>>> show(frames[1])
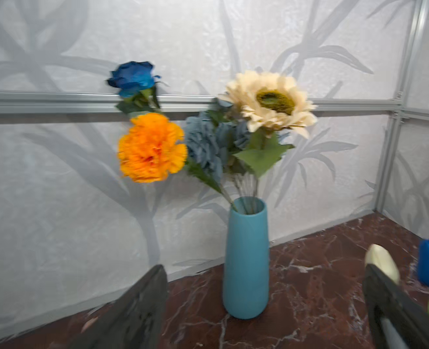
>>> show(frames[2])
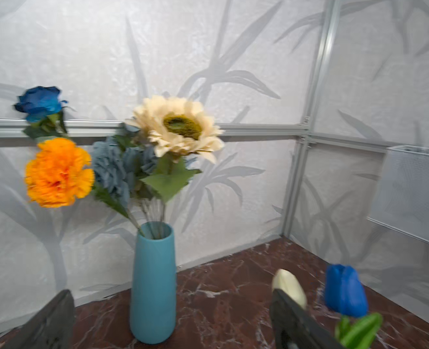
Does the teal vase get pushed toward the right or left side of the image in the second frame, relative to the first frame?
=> Left
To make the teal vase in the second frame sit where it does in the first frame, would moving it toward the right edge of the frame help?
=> Yes
